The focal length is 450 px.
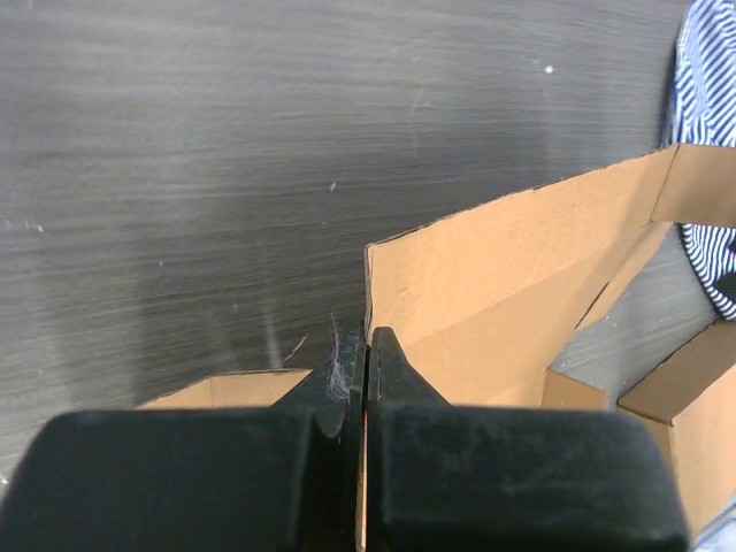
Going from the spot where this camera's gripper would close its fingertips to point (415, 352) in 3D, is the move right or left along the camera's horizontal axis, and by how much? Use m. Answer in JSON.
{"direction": "right", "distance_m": 0.025}

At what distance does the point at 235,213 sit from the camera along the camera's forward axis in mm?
305

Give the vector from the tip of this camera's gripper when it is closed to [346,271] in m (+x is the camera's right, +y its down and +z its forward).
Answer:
(-0.015, -0.022, 0.202)

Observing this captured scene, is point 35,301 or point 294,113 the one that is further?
point 294,113

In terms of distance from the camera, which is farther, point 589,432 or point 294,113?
point 294,113

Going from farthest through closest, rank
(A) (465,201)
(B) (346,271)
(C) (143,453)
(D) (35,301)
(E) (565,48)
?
(E) (565,48), (A) (465,201), (B) (346,271), (D) (35,301), (C) (143,453)

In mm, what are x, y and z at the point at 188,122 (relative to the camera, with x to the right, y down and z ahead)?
(-115, -99, 285)

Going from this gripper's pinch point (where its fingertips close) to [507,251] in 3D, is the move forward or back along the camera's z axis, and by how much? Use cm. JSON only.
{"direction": "forward", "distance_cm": 7.5}

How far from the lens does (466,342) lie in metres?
0.250

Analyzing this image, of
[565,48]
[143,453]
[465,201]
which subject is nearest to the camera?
[143,453]

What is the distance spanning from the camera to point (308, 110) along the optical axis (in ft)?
1.059

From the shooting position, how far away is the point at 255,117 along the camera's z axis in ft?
1.001

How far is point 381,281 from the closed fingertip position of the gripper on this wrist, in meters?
0.034

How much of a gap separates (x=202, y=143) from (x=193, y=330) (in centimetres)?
12.3

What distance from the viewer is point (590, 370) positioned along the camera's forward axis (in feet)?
1.695

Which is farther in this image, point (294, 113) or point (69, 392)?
point (294, 113)

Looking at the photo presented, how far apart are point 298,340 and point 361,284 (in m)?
0.066

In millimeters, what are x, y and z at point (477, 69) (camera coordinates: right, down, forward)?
(96, -183, 393)

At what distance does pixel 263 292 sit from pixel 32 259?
136 mm

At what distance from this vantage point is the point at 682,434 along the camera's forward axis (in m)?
0.510

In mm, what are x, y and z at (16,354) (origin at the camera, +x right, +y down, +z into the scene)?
(-201, 44, 254)

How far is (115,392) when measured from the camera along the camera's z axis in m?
0.281

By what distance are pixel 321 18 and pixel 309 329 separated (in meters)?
0.226

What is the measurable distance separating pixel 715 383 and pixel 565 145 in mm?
353

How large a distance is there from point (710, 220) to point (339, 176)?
0.256 metres

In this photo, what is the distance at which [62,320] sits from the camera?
0.864 feet

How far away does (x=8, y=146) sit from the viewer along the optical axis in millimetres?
243
